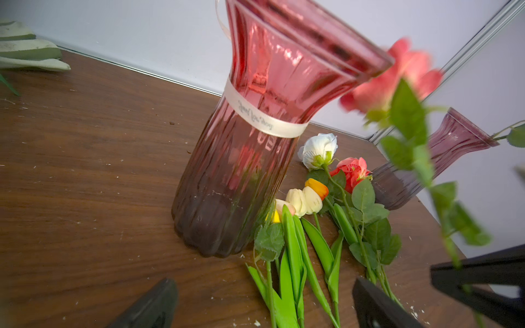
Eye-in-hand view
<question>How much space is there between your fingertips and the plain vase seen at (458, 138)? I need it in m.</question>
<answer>0.447 meters</answer>
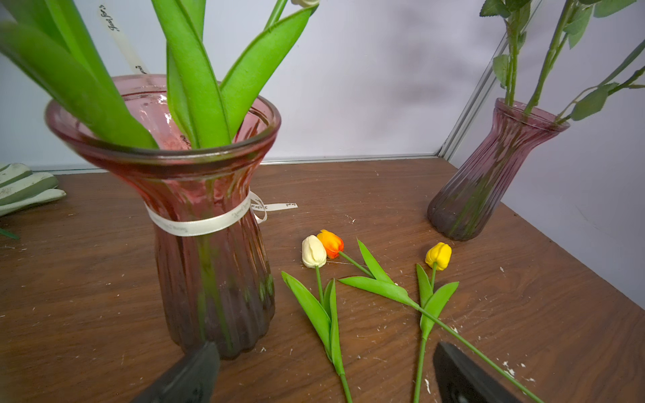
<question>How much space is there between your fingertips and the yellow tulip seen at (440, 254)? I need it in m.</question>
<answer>0.327 meters</answer>
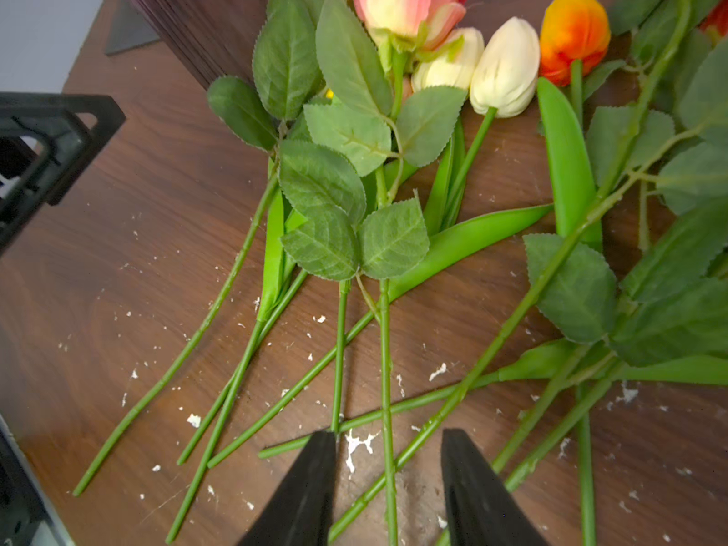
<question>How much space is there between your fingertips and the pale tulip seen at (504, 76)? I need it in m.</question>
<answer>0.179 meters</answer>
